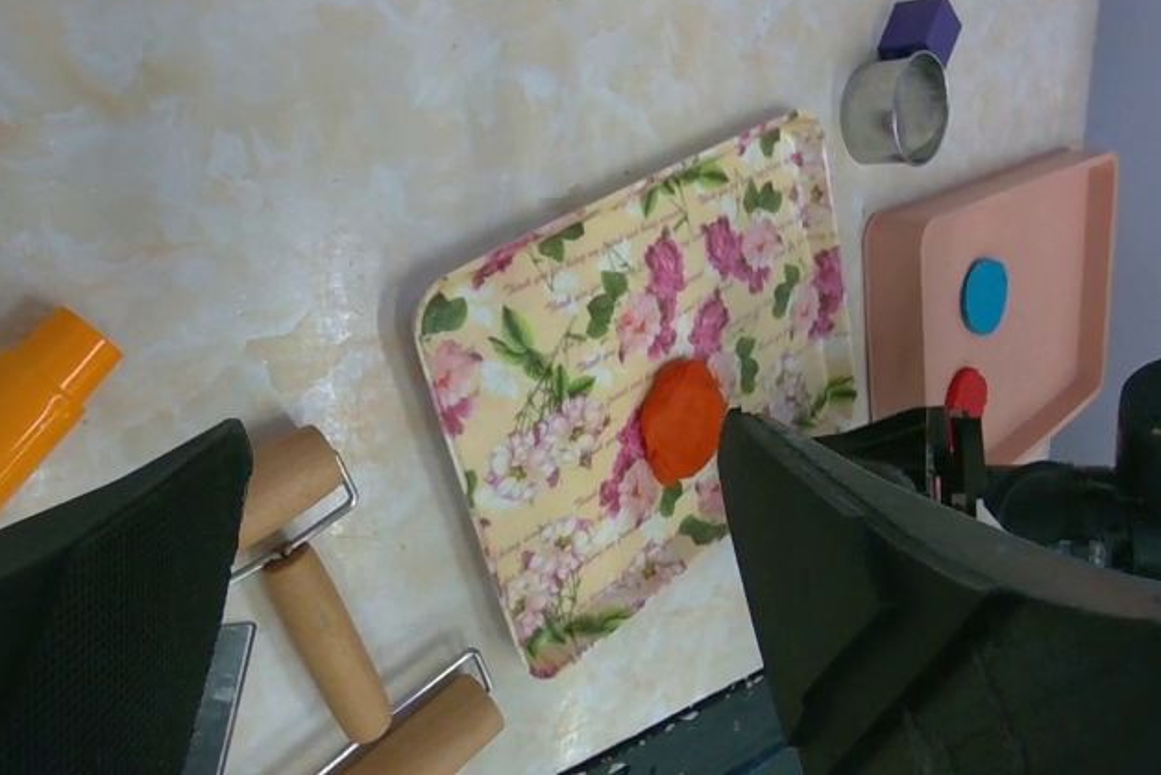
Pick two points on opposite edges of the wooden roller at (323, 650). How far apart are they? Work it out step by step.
True span ≈ 2.2 cm
Edge pixels: (304, 660), (357, 634)
Apparent span = √((357 - 304)² + (660 - 634)²) = 59 px
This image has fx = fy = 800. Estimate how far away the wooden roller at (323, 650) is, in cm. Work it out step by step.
Distance from the camera = focal length × true span / apparent span = 800 × 2.2 / 59 = 29.8 cm
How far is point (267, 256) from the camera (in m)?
0.299
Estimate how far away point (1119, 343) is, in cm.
77.5
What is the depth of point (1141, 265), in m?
0.756
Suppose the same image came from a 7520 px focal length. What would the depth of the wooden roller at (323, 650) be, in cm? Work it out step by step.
Distance from the camera = focal length × true span / apparent span = 7520 × 2.2 / 59 = 280.4 cm
